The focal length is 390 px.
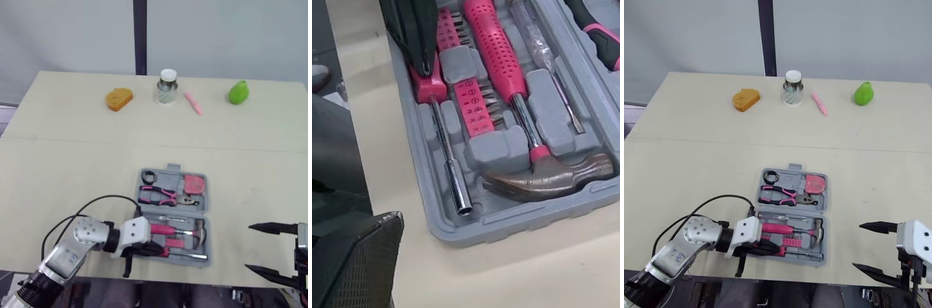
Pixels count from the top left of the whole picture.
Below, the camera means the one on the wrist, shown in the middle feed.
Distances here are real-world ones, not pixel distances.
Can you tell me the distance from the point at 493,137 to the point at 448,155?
2.9 cm

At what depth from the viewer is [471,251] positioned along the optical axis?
21.7 centimetres

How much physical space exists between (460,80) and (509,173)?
75mm

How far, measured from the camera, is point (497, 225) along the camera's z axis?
205 millimetres

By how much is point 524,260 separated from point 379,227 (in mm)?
139

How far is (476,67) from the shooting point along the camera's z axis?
0.274 metres

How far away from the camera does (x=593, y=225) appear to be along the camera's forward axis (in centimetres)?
21.4

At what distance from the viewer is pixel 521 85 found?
0.259 meters

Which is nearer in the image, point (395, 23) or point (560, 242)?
point (560, 242)

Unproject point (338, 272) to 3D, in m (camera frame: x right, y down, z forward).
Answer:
(-0.022, 0.020, 0.066)

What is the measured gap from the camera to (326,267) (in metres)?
0.068

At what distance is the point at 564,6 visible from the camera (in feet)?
0.967

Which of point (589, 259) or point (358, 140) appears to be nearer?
point (589, 259)

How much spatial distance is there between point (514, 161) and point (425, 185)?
5.4cm

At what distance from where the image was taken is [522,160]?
0.231m

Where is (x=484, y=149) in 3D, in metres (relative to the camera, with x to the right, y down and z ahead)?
(0.011, -0.002, 0.233)

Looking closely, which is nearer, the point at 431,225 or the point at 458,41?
the point at 431,225
